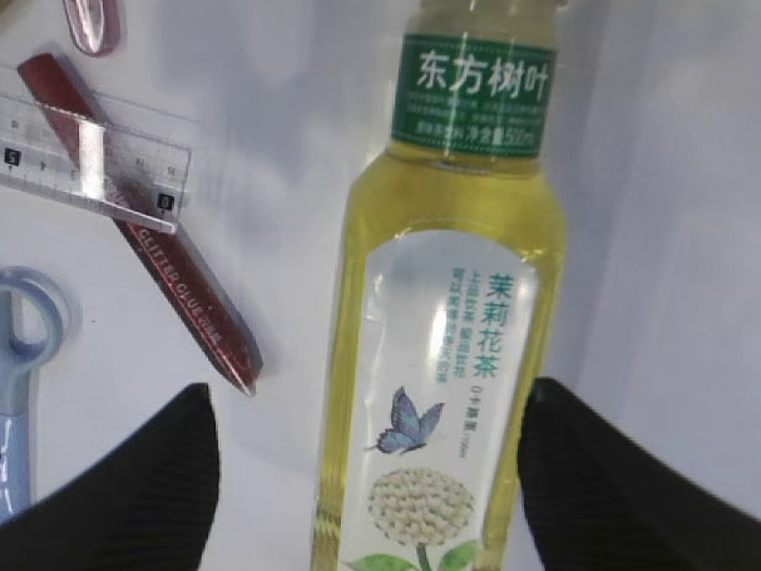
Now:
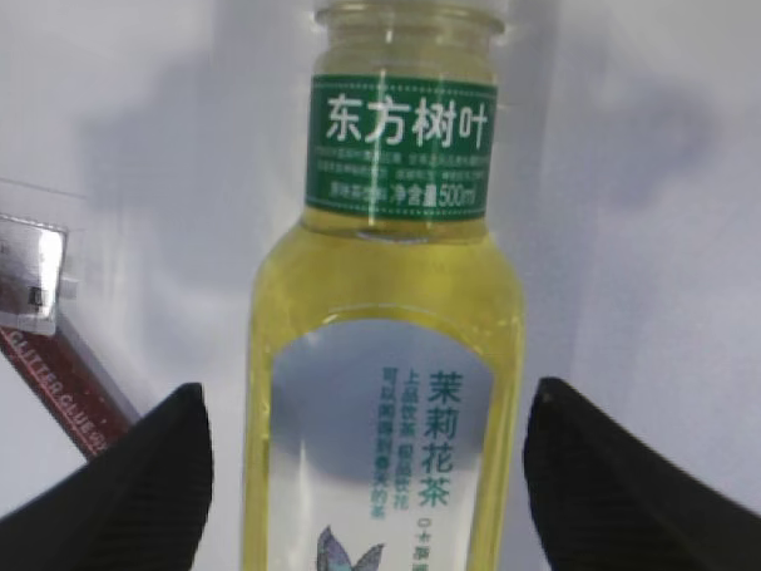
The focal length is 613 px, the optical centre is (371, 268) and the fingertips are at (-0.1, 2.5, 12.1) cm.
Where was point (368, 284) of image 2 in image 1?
[442, 204]
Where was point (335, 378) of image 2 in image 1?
[414, 273]
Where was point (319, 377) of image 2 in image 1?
[401, 272]
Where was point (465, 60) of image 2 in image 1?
[533, 28]
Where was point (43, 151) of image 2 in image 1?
[172, 80]
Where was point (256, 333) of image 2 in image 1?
[350, 237]
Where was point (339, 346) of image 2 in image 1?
[417, 250]
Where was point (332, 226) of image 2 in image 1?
[415, 156]
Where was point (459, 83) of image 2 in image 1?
[527, 47]
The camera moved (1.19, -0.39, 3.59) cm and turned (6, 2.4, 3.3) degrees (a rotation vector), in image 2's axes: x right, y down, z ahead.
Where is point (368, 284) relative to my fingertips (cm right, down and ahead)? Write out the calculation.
In image 1: (442, 204)
Lens distortion: small
With the camera's turn undone = (442, 204) rotated by (-6, -2.4, -3.3) degrees = (414, 265)
Parallax in x = 414 - 368 = 46 px
Pixels from centre = 414 - 371 = 43 px
Depth = (focal length · move right - pixels from centre · move ahead) / parallax = (613 · 1.19 - 43 · 3.59) / 46 = (729.47 - 154.37) / 46 = 575.1 / 46 = 12.5 cm
Right of the camera = (x - centre x) · depth / focal length = (368 - 371) · 12.5 / 613 = -0.1 cm
Down from the camera = (y - centre y) · depth / focal length = (284 - 268) · 12.5 / 613 = 0.3 cm
Offset = (right, down, depth) - fingertips = (-0.1, 0.3, 12.5) - (-0.1, 2.5, 12.1) = (0.0, -2.2, 0.4) cm
Is that point where the fingertips would close? no
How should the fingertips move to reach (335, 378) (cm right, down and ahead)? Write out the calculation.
In image 1: (414, 273)
Lens distortion: small
With the camera's turn undone = (414, 273) rotated by (-6, -2.4, -3.3) degrees = (391, 336)
Parallax in x = 391 - 335 = 56 px
Pixels from centre = 391 - 371 = 20 px
Depth = (focal length · move right - pixels from centre · move ahead) / parallax = (613 · 1.19 - 20 · 3.59) / 56 = (729.47 - 71.8) / 56 = 657.67 / 56 = 11.7 cm
Right of the camera = (x - centre x) · depth / focal length = (335 - 371) · 11.7 / 613 = -0.7 cm
Down from the camera = (y - centre y) · depth / focal length = (378 - 268) · 11.7 / 613 = 2.1 cm
Offset = (right, down, depth) - fingertips = (-0.7, 2.1, 11.7) - (-0.1, 2.5, 12.1) = (-0.6, -0.4, -0.4) cm
Is that point where the fingertips would close? yes
